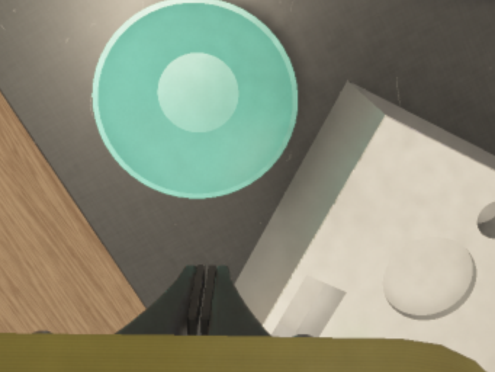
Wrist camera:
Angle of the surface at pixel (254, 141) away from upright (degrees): 49
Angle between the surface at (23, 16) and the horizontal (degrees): 0
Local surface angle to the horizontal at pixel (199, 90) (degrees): 0
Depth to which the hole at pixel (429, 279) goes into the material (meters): 0.004
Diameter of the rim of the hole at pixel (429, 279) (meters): 0.041
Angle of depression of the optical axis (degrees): 69
